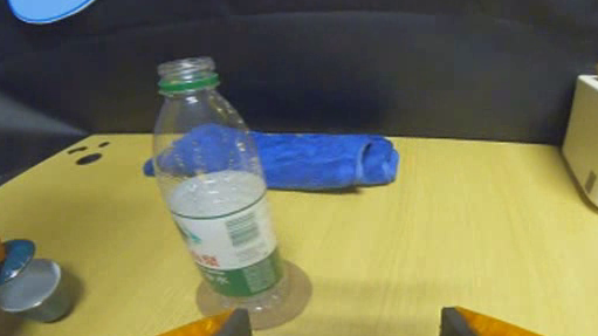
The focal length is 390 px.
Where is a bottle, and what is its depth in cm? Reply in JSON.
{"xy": [208, 172], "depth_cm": 20.2}
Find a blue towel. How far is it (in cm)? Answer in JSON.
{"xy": [334, 155], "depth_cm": 44.7}
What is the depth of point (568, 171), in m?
0.48
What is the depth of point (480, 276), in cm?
31.0
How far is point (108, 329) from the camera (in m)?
0.26
